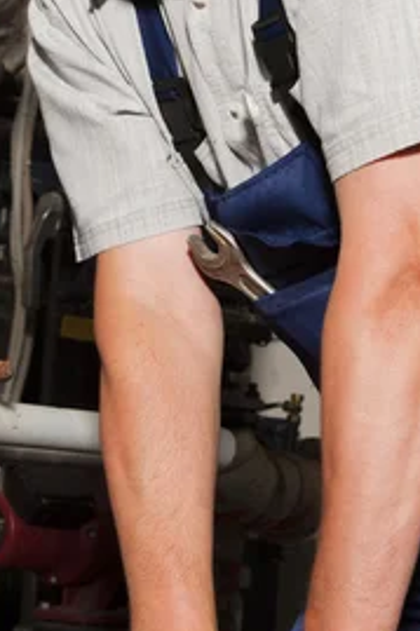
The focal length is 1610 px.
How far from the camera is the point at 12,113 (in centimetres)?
334

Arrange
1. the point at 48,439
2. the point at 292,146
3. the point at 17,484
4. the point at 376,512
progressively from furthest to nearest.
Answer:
the point at 17,484
the point at 48,439
the point at 292,146
the point at 376,512

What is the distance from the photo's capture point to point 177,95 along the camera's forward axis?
149 cm

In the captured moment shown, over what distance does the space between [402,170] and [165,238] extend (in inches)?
16.5

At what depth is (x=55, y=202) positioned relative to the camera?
274cm

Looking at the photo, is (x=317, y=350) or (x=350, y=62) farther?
(x=317, y=350)

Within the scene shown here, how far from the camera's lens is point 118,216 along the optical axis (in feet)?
5.09

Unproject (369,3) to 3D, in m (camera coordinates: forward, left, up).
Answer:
(1.18, -0.12, 0.23)

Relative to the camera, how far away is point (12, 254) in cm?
264

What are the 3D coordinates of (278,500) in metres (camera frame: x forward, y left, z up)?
(2.73, -0.11, -0.31)

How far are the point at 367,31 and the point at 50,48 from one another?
0.52 m

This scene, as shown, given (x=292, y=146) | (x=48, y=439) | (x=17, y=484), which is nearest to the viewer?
(x=292, y=146)

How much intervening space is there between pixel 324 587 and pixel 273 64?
0.42 metres

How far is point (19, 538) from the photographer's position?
2.69 metres

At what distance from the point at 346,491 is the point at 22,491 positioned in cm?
157

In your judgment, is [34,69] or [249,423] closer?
[34,69]

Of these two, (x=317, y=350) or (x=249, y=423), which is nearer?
(x=317, y=350)

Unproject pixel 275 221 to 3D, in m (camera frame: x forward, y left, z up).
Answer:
(1.39, -0.06, 0.08)

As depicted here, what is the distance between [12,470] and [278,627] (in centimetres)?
126

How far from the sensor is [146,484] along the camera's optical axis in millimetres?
1491

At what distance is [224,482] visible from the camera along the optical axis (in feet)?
8.30

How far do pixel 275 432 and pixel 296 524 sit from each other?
26 cm

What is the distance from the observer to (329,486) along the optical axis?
118cm
